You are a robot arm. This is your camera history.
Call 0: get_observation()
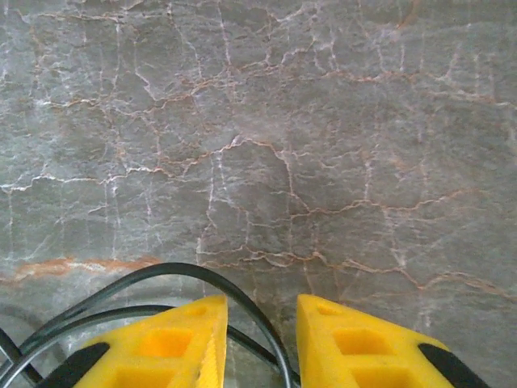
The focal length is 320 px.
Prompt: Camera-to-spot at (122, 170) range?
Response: Approximately 0.105 meters

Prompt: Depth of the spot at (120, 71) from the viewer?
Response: Approximately 0.106 meters

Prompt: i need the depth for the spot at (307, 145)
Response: Approximately 0.100 meters

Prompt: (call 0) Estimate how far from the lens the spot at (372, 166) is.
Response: Approximately 0.098 meters

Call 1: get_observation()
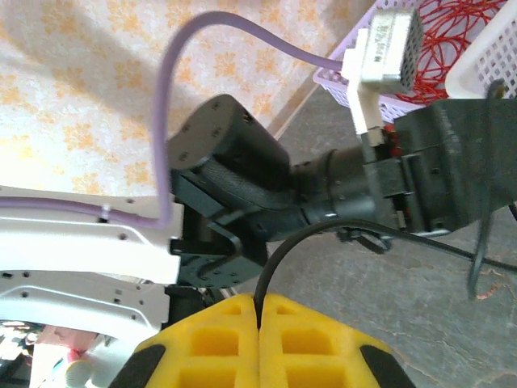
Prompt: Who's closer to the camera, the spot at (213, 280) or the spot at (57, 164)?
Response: The spot at (213, 280)

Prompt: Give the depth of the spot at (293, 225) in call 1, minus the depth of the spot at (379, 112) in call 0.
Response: 0.130 meters

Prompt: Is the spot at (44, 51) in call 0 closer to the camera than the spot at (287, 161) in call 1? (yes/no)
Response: Yes

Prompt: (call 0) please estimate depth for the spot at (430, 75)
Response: Approximately 0.096 meters

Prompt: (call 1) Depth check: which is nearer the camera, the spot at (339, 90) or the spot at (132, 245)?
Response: The spot at (132, 245)

